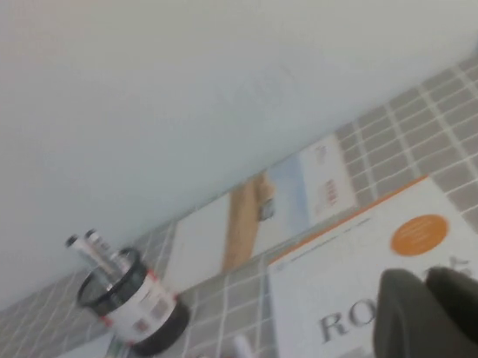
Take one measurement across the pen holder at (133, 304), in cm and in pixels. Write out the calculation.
Physical size ≈ 7.1 cm
Opposite edges: (110, 326), (160, 282)
Size in pixels = √((160 - 110)² + (326 - 282)²) = 67 px
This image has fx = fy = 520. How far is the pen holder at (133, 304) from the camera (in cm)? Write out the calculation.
Depth = focal length × physical size / size in pixels = 520 × 7.1 / 67 = 55.1 cm
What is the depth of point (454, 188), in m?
0.505
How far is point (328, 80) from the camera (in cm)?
73.6
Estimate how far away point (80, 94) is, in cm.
78.4
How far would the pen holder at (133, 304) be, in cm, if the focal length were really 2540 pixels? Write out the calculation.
Depth = focal length × physical size / size in pixels = 2540 × 7.1 / 67 = 269.2 cm
